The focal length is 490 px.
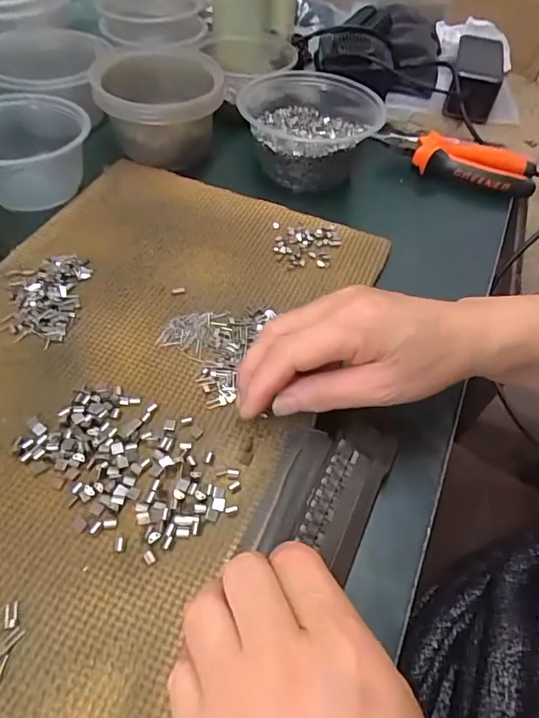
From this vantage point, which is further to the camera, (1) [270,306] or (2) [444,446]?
(1) [270,306]

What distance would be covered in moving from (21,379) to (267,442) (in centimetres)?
16.2

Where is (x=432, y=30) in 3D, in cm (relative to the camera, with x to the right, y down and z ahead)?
(20.4, -41.1, 61.1)

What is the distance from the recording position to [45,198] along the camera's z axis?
16.90 inches

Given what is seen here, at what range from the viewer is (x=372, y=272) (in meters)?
0.394

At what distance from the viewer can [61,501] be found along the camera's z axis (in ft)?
0.858

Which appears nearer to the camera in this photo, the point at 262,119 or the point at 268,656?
the point at 268,656

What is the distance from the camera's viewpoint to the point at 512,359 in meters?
0.275

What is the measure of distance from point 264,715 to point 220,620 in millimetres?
36

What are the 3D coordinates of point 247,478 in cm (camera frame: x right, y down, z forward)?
(-1.3, 6.8, 27.9)

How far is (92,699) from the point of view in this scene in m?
0.210

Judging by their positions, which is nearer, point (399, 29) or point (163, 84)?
point (163, 84)

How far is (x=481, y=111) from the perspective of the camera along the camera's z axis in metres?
0.556

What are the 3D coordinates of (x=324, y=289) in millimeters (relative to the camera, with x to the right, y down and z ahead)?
(43, -54, 378)

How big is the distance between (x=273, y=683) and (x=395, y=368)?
14.9 centimetres

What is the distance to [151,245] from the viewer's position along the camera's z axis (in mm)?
397

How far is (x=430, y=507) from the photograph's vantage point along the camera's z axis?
0.936ft

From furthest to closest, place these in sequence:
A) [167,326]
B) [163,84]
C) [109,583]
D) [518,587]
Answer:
[163,84], [167,326], [518,587], [109,583]

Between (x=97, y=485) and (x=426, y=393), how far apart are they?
184 millimetres

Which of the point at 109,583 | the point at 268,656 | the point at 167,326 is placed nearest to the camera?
the point at 268,656

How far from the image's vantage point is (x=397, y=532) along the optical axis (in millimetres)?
274

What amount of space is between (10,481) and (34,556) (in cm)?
4.6

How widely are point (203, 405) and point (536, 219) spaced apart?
43.6 cm
